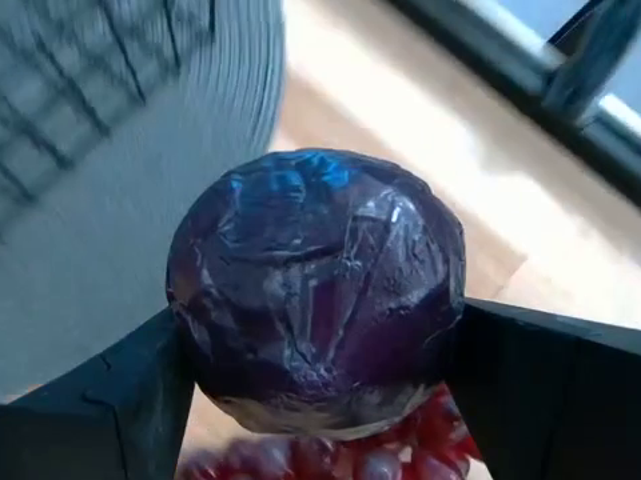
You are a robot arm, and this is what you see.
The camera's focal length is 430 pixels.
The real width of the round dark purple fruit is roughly 6.0 centimetres.
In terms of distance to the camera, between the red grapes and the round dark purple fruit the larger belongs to the red grapes.
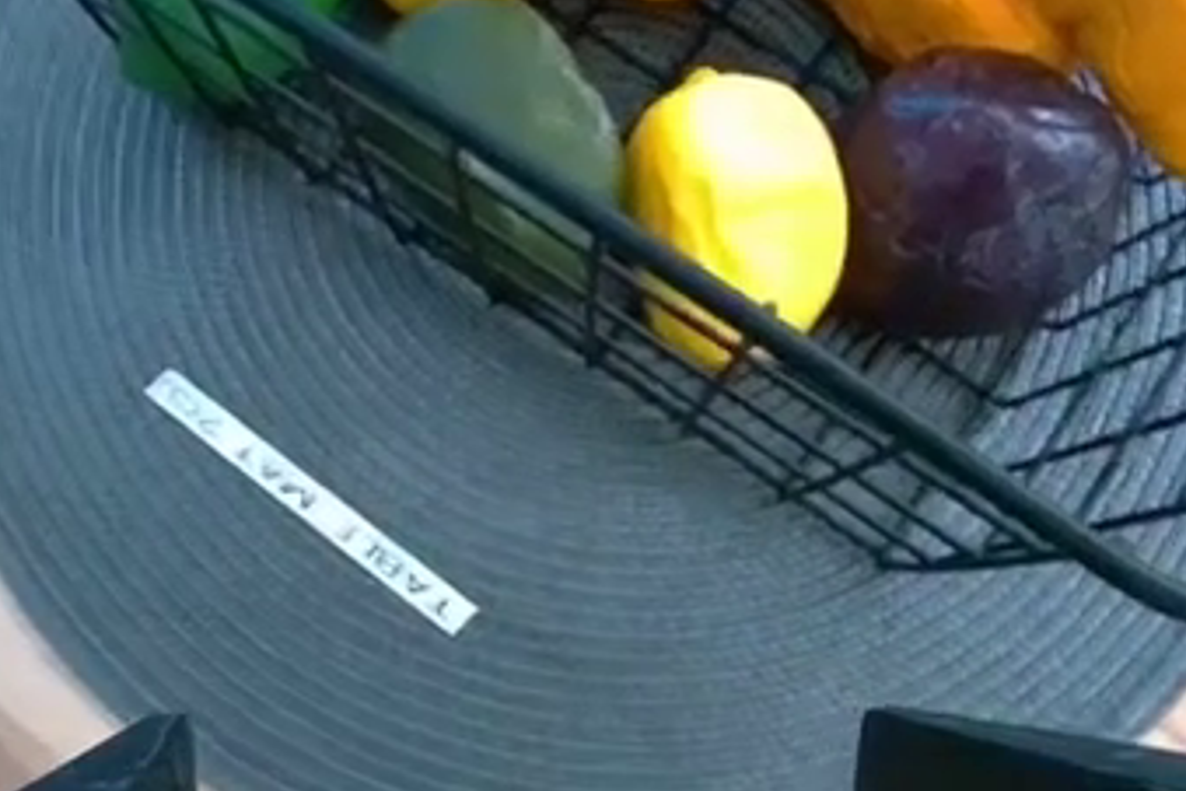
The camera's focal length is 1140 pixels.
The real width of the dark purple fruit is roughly 6.0 centimetres.
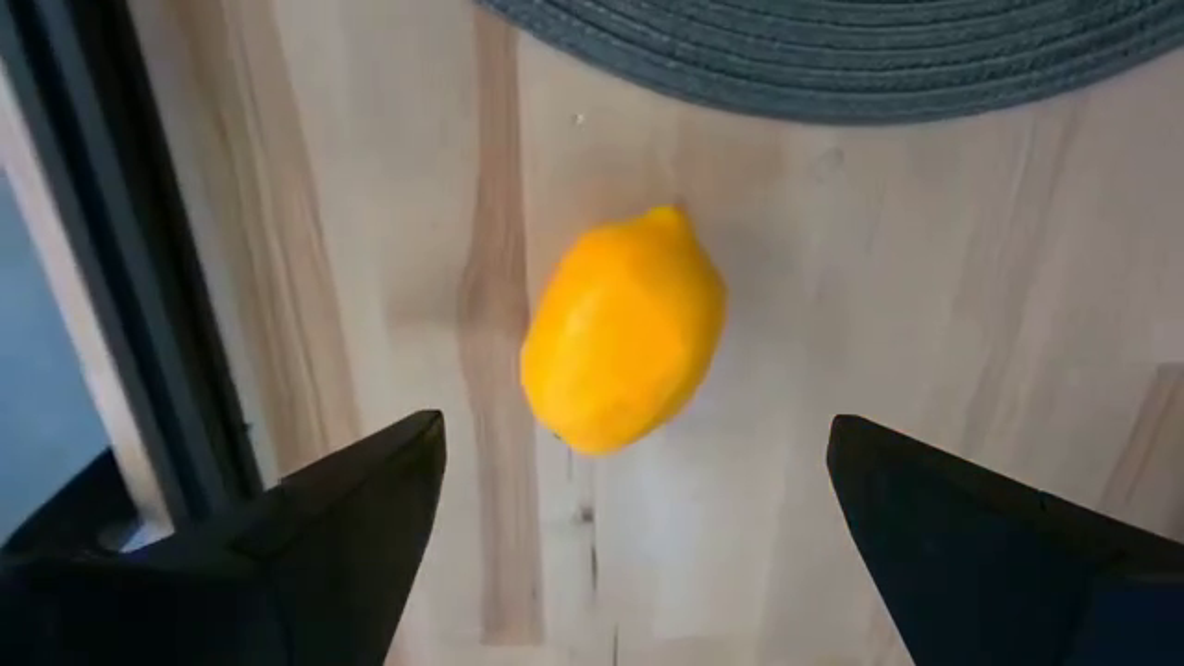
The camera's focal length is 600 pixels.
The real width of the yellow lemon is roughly 5.7 centimetres.
